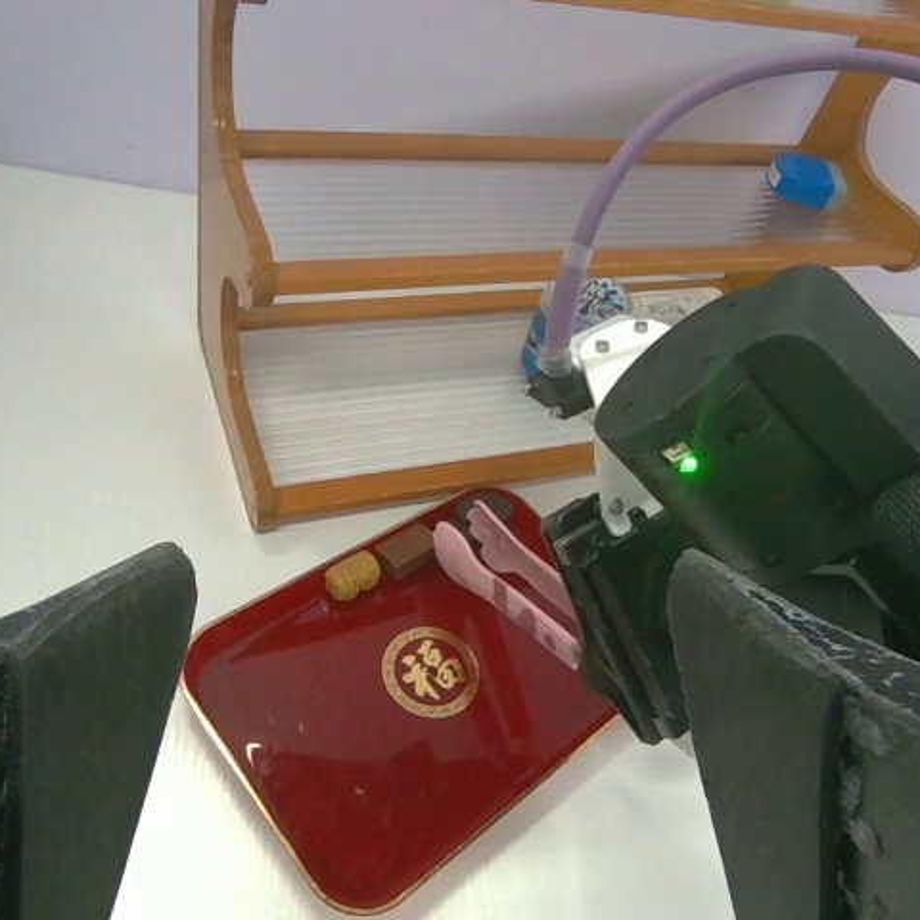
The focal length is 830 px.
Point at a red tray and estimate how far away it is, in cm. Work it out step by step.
Position in the image: (382, 767)
Edges: (284, 587), (486, 826)
Span in the image = √((486 - 284)² + (826 - 587)²) = 313 px
Real span ≈ 16.9 cm
Depth = focal length × real span / span in the image = 830 × 16.9 / 313 = 44.8 cm
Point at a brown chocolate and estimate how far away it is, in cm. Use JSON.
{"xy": [405, 554], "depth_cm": 49.6}
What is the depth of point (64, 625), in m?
0.103
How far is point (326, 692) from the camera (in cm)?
44.4
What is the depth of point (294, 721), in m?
0.429
